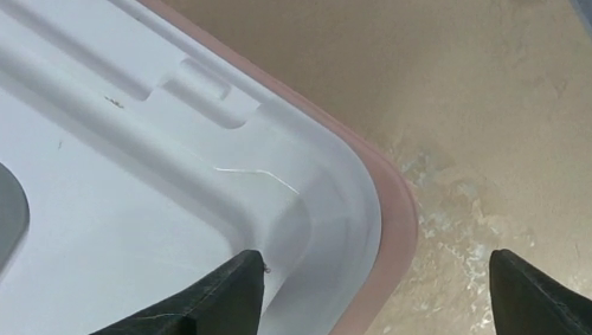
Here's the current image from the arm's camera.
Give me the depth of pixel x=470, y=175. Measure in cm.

~30.0 centimetres

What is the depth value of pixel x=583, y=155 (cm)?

~29.0 centimetres

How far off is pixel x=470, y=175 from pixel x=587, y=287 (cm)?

~10.3 centimetres

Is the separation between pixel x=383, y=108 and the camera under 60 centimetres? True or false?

true

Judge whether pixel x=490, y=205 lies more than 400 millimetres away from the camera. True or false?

false

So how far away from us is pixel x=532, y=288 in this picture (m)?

~0.101 metres

